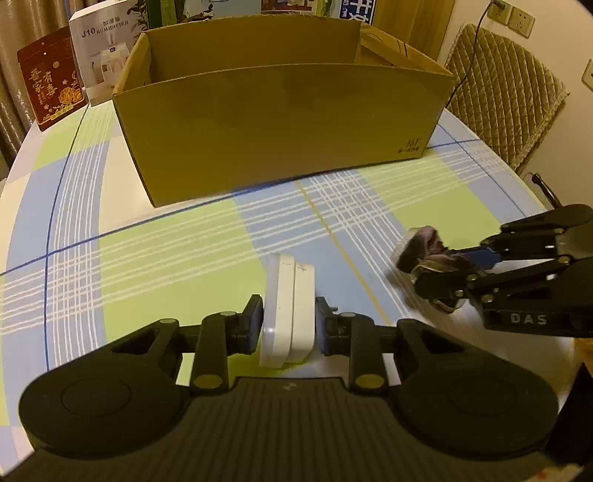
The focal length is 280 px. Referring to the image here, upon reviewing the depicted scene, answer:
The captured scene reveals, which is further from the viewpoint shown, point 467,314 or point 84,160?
point 84,160

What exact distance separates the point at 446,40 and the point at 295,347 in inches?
44.30

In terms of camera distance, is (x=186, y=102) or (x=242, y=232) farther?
(x=242, y=232)

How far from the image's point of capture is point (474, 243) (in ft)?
0.855

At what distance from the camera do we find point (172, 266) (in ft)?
0.723

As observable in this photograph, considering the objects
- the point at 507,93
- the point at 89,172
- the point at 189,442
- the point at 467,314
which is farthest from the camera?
the point at 507,93

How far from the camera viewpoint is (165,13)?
30.6 cm

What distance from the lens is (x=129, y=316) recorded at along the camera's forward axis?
0.190 meters

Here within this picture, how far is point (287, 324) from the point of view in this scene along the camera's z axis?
0.121m

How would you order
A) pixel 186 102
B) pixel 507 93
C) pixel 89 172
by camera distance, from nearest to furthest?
pixel 186 102 < pixel 89 172 < pixel 507 93

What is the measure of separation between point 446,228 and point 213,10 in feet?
1.598

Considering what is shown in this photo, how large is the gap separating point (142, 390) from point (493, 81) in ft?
3.293

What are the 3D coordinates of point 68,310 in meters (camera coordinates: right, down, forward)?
(-0.198, 0.067, 0.182)

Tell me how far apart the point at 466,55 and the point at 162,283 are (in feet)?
3.323

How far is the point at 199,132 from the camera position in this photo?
0.202 metres

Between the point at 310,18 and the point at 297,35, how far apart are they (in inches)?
1.35

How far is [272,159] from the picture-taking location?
0.840 feet

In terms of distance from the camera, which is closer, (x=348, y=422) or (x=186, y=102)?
(x=348, y=422)

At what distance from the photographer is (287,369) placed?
0.180 m

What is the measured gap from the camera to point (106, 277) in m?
0.206

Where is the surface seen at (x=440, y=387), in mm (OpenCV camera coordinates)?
(36, 36, 52)

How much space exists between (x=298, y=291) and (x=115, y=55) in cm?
47.6

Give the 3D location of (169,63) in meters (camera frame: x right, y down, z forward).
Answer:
(-0.166, -0.238, 0.303)
